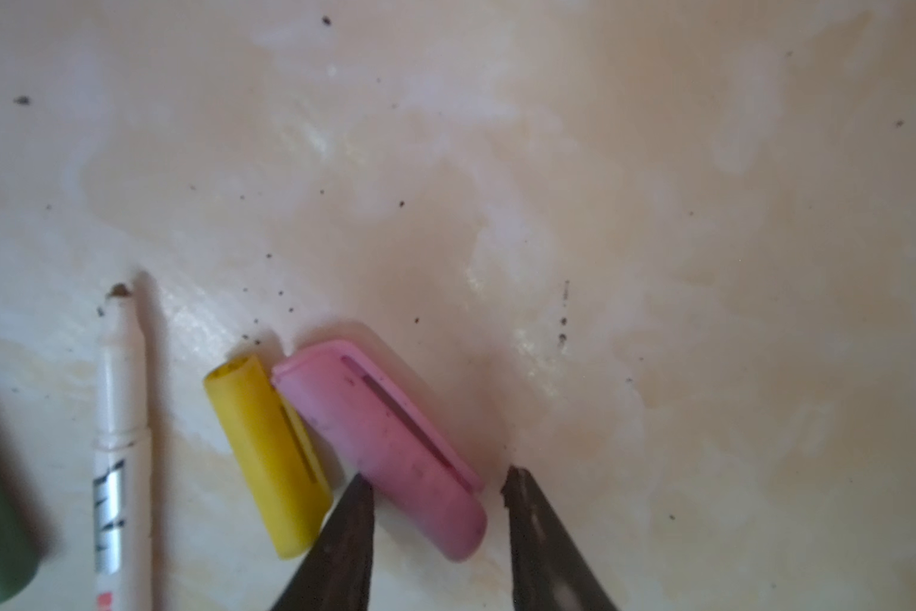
Of two statements, 'the yellow cap seen at (268, 449) is left of the centre' and 'the yellow cap seen at (268, 449) is right of the centre', which is true, the first or the second? -> the first
Which side of the photo is the yellow cap seen at (268, 449) not on, left or right? -> right
